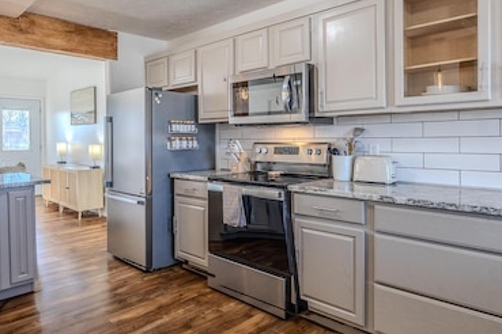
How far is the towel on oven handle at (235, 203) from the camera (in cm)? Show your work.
Opposite edges: (233, 185), (234, 227)
Actual span ≈ 31.1 cm
Span in the image = √((234 - 233)² + (227 - 185)²) = 42 px
Focal length ≈ 390 px
Distance = focal length × actual span / span in the image = 390 × 31.1 / 42 = 288.8 cm
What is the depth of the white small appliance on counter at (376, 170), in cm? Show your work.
Opposite edges: (352, 168), (396, 171)
Actual span ≈ 28.0 cm
Span in the image = √((396 - 352)² + (171 - 168)²) = 44 px
Distance = focal length × actual span / span in the image = 390 × 28.0 / 44 = 248.2 cm
